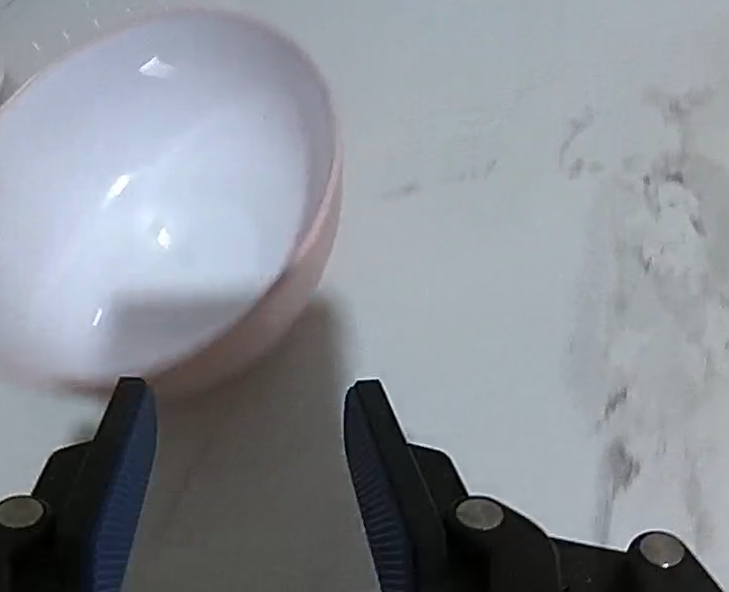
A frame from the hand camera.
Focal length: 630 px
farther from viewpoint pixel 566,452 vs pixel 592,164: pixel 592,164
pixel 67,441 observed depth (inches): 9.4
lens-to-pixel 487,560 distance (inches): 2.9
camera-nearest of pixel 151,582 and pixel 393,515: pixel 393,515
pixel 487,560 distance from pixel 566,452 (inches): 6.0
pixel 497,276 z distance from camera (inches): 9.6
